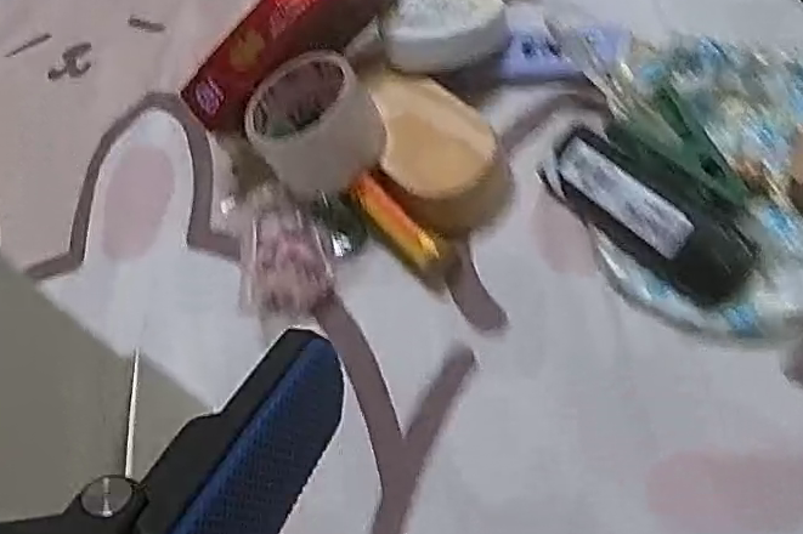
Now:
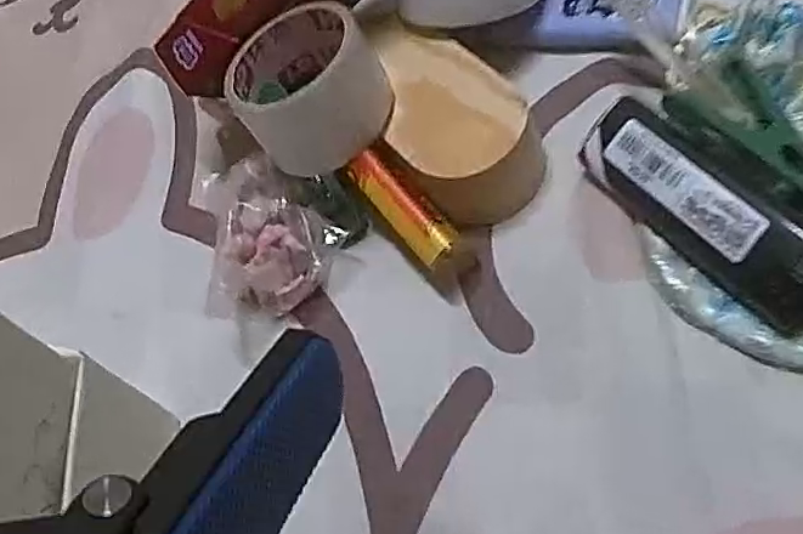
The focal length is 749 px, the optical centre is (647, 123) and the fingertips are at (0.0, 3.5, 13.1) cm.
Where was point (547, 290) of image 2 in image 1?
[516, 282]
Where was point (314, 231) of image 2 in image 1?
[323, 242]
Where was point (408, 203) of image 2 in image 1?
[402, 216]
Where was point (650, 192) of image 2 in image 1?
[596, 200]
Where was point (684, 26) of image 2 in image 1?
[621, 62]
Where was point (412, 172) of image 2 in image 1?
[403, 191]
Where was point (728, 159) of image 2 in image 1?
[658, 172]
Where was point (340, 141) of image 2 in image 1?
[343, 168]
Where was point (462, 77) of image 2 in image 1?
[440, 110]
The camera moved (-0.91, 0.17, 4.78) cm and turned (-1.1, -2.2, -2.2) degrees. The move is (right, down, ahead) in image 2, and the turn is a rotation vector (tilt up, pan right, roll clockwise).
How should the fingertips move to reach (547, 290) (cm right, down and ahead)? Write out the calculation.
Match in image 1: (516, 282)
Lens distortion: small
With the camera's turn undone = (516, 282) rotated by (1.1, 2.2, 2.2) degrees = (540, 262)
Disparity in y = 262 - 290 = -28 px
Pixels from centre = 262 - 123 = 139 px
Depth = (focal length * move down - pixels from centre * move ahead) / disparity = (749 * 0.17 - 139 * 4.78) / (-28) = (127.33 - 664.42) / (-28) = -537.09 / (-28) = 19.2 cm
Right of the camera = (x - centre x) * depth / focal length = (547 - 647) * 19.2 / 749 = -2.6 cm
Down from the camera = (y - centre y) * depth / focal length = (290 - 123) * 19.2 / 749 = 4.3 cm
Offset = (right, down, depth) - fingertips = (-2.6, 4.3, 19.2) - (0.0, 3.5, 13.1) = (-2.6, 0.8, 6.1) cm
Between the fingers? no
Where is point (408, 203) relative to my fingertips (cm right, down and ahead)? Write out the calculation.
Match in image 1: (402, 216)
Lens distortion: too large to triangulate
Estimated depth ≈ 19.6 cm
Right of the camera ≈ -6.5 cm
Down from the camera ≈ 2.2 cm
Offset = (right, down, depth) - fingertips = (-6.5, 2.2, 19.6) - (0.0, 3.5, 13.1) = (-6.5, -1.3, 6.5) cm
Between the fingers? no
